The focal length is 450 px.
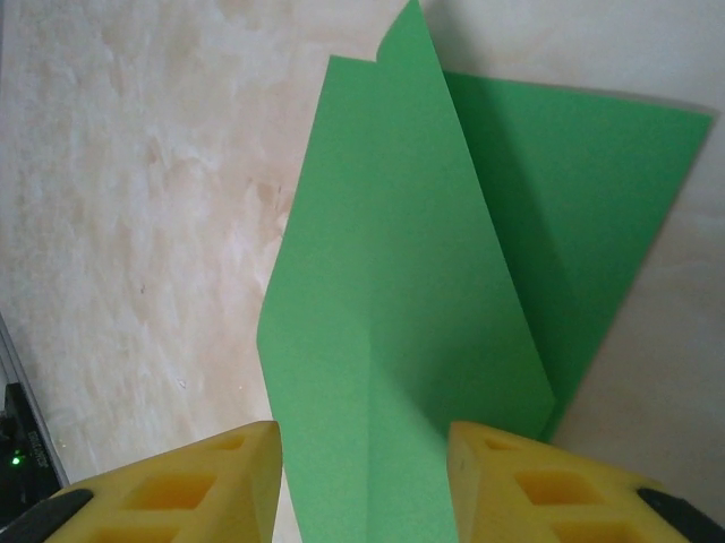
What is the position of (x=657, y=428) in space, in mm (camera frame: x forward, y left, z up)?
(80, -53, -28)

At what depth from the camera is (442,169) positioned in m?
0.10

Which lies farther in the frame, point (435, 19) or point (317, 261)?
point (317, 261)

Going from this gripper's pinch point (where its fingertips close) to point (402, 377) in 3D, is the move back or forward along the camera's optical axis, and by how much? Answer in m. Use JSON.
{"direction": "forward", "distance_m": 0.021}

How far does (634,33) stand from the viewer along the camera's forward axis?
80mm

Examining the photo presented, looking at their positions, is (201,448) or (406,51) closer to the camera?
(201,448)

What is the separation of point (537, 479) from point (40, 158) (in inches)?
16.51

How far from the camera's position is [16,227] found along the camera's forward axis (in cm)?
41.3

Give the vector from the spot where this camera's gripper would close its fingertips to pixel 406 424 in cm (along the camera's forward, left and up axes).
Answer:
(2.0, -1.0, -0.3)

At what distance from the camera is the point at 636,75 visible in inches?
3.15

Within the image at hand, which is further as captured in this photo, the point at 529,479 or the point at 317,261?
the point at 317,261

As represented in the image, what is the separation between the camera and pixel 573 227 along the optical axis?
8.7cm

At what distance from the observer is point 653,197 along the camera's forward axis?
7.8 centimetres

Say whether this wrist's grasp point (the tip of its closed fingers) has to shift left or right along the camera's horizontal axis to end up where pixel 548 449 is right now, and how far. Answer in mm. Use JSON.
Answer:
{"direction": "right", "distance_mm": 32}

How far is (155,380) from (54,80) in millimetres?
248

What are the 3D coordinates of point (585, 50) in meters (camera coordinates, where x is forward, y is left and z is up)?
(0.086, -0.043, 0.044)

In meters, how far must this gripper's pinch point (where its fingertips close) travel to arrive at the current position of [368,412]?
0.03

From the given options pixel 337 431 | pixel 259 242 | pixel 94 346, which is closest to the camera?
pixel 337 431

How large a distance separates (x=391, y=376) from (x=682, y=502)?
6.7cm

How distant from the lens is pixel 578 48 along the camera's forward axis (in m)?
0.09

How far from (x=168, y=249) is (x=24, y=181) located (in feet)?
0.93

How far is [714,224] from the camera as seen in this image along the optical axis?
0.07 meters

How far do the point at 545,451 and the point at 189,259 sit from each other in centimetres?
16.3

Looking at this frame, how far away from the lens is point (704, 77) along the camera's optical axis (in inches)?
2.90

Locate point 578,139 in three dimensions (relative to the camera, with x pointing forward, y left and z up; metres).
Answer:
(0.086, -0.042, 0.027)

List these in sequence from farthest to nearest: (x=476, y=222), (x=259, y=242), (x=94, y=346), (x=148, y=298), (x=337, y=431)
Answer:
(x=94, y=346) → (x=148, y=298) → (x=259, y=242) → (x=337, y=431) → (x=476, y=222)

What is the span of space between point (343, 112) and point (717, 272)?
9.7cm
